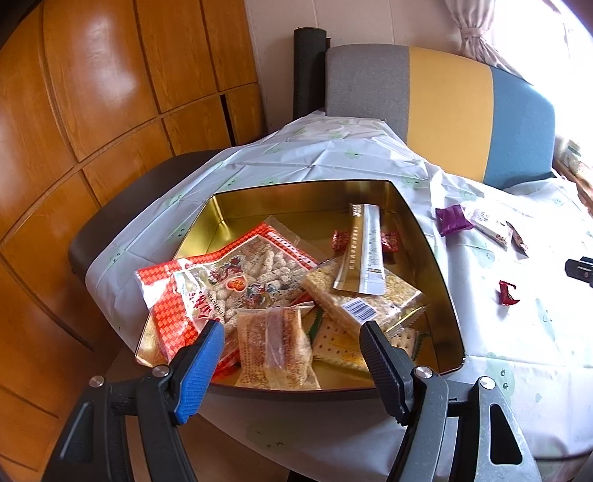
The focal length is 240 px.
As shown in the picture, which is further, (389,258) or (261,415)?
(389,258)

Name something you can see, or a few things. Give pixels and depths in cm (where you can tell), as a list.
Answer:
- dark seat (138, 205): 50.8 cm
- red bag (215, 283): 26.7 cm
- clear packet (274, 342)
- rice-crisp block (370, 300): 19.0 cm
- gold-lined tin (409, 251): 26.5 cm
- long sachet (365, 252): 23.2 cm

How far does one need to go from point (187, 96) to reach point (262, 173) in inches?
28.19

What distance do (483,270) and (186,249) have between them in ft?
1.278

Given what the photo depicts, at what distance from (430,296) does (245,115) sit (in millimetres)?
1345

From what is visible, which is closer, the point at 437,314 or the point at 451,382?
the point at 451,382

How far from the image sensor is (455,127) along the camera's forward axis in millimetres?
742

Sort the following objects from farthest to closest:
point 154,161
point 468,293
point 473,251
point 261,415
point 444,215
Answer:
point 154,161
point 444,215
point 473,251
point 468,293
point 261,415

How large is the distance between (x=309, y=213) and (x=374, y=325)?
0.281 meters

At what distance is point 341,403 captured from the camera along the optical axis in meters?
0.167

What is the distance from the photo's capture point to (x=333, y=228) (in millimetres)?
333

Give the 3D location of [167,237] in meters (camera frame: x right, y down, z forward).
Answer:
(-0.229, -0.010, 0.378)

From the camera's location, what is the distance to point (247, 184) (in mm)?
476

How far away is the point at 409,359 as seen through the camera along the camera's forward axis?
2.97 inches

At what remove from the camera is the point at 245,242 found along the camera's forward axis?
0.314 metres

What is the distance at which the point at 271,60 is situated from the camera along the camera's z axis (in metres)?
1.133

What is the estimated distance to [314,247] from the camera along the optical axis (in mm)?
288

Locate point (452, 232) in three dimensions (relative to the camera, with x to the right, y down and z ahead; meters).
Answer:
(0.231, -0.016, 0.299)
